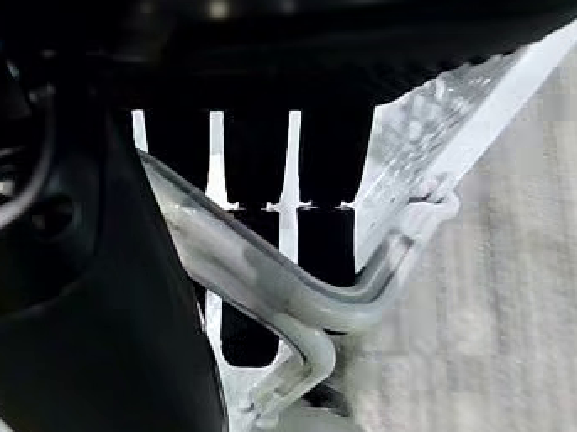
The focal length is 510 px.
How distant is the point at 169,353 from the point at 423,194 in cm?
15.3

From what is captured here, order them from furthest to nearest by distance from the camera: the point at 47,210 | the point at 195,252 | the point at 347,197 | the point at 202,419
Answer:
the point at 347,197 > the point at 195,252 > the point at 202,419 > the point at 47,210

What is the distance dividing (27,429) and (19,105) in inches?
1.68

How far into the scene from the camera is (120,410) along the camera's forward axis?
6.6cm

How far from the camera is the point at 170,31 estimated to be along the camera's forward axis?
0.06m

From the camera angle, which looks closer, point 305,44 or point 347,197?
point 305,44

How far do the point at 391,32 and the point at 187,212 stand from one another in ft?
0.17

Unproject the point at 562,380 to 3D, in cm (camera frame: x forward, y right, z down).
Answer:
(57.6, 29.1, 17.9)

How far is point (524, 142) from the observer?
66.4 cm

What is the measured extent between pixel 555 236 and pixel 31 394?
65.9 centimetres

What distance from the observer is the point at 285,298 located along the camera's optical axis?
10.7 cm

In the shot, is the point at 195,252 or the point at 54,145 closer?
the point at 54,145

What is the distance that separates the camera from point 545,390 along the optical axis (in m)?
0.57

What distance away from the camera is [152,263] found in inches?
2.45

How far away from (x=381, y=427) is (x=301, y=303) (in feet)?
1.67

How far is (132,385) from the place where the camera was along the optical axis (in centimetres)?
6.4

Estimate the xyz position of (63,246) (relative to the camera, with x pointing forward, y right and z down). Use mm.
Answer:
(51, -24, 3)

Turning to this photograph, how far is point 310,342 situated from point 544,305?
0.56m

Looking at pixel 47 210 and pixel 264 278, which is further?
pixel 264 278

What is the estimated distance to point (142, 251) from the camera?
0.06 meters

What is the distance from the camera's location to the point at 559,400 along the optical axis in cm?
56.9

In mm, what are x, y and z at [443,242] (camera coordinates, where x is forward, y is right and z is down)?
(628, 179, 33)

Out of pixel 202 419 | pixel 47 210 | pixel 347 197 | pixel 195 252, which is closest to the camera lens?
pixel 47 210
